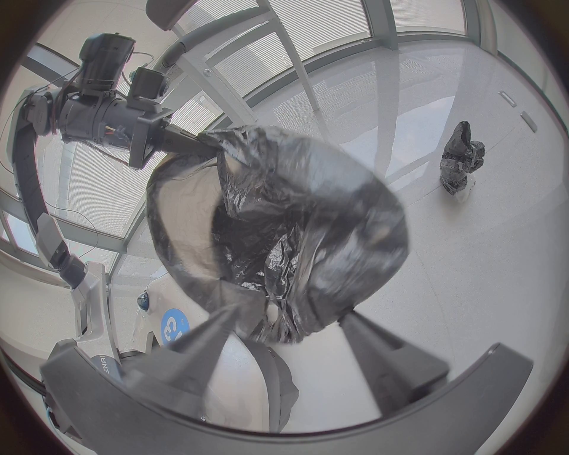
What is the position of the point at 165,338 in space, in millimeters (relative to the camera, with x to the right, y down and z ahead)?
(-218, 204, 198)

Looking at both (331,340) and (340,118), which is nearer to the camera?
(331,340)

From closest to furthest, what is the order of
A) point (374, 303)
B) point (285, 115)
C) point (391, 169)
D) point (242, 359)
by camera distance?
point (242, 359), point (374, 303), point (391, 169), point (285, 115)

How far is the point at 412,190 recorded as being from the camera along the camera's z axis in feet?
1.04

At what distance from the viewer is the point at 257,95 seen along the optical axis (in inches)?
27.25

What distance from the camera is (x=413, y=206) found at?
1.011 ft

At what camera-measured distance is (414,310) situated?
0.25 meters

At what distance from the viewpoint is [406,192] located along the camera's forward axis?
32.3 cm

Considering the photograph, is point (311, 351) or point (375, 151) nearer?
point (311, 351)

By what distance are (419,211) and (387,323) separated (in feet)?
0.91

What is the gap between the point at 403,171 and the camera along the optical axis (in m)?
0.34

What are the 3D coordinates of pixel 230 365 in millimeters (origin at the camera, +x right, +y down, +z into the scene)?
(-78, 198, 167)

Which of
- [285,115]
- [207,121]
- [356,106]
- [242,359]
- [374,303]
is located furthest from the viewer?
[207,121]

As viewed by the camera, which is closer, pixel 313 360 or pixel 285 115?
pixel 313 360

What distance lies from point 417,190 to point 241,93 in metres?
1.00

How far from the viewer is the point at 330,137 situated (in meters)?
0.47

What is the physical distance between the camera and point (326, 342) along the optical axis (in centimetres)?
31.8

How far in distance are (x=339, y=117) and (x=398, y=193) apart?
362 mm

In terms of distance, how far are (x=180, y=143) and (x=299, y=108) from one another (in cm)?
65.0

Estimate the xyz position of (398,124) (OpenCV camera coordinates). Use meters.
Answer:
(0.374, -0.336, 0.367)

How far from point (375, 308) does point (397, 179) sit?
1.080 ft

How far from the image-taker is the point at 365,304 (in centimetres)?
31.2

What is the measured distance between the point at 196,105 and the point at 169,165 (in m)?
0.91
